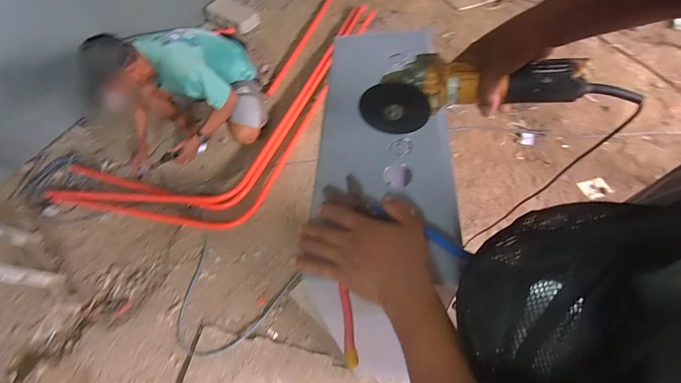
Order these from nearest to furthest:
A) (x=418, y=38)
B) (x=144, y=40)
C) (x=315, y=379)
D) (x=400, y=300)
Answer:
(x=400, y=300)
(x=418, y=38)
(x=315, y=379)
(x=144, y=40)

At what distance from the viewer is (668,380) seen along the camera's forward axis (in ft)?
0.76

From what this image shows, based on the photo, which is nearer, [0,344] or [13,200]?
[0,344]

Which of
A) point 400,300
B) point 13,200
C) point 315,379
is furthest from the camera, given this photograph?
point 13,200

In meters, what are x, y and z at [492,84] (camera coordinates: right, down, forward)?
(0.204, -0.143, 0.457)

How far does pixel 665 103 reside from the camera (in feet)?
6.67

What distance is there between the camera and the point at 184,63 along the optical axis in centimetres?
149.1

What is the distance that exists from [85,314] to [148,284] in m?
0.29

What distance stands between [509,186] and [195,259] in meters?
1.59

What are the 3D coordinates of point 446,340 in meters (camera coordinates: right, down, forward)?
(0.104, 0.146, 0.333)

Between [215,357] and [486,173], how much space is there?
5.024 feet

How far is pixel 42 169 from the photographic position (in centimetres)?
208.5

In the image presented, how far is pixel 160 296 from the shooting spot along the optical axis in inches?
59.70

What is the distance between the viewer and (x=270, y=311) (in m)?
1.43

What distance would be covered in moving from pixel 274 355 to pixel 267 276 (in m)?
0.35

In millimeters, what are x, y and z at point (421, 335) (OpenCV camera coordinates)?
(83, 148, 350)

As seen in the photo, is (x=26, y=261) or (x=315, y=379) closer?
(x=315, y=379)

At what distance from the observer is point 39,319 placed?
157.8 centimetres

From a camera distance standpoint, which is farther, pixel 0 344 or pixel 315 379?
pixel 0 344

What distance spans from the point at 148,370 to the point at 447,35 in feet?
8.87

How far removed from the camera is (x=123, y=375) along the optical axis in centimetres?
132.3

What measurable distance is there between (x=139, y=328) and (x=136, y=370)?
0.17m

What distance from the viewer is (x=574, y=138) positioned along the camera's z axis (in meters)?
1.89
